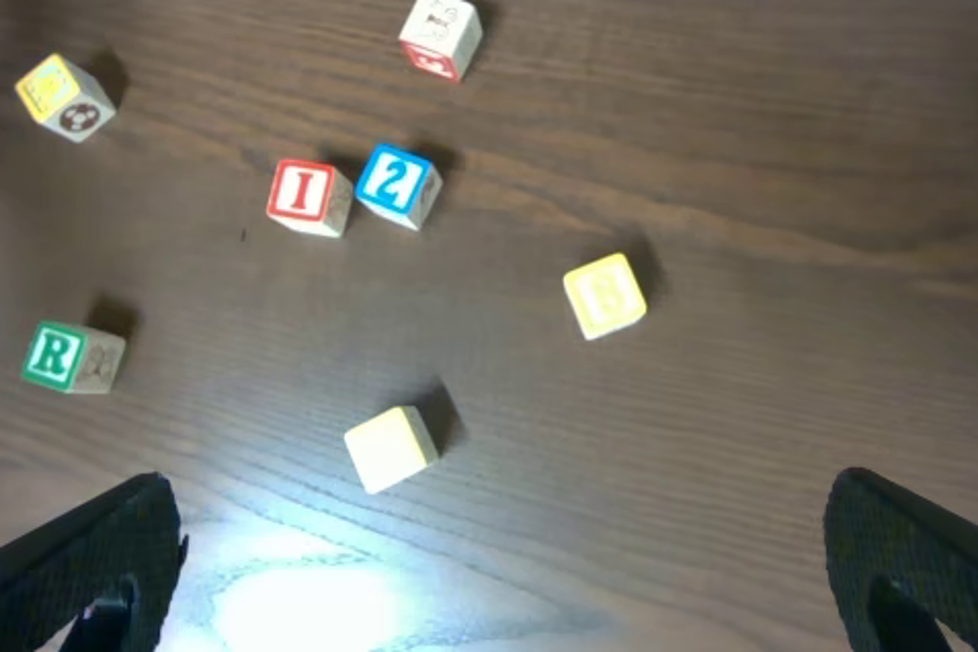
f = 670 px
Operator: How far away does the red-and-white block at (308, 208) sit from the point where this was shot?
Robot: 325 mm.
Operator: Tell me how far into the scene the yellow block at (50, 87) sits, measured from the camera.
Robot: 358 mm.
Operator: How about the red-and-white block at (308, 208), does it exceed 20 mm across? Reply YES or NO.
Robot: YES.
